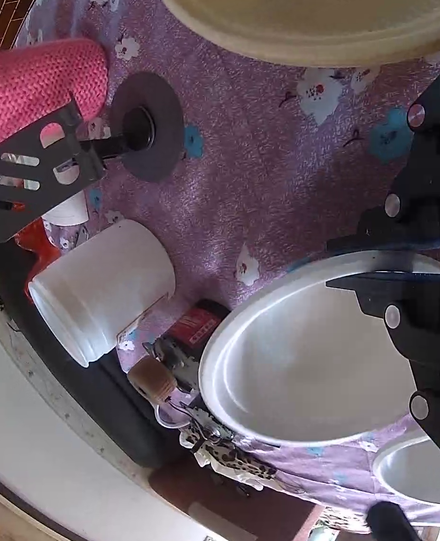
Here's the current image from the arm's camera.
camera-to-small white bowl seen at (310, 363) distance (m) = 0.152
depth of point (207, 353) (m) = 0.116
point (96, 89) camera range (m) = 0.175
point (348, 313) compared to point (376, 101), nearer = point (376, 101)
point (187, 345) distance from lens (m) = 0.207
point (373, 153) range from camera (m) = 0.107
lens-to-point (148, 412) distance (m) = 1.318
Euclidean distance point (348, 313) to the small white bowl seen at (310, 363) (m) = 0.036
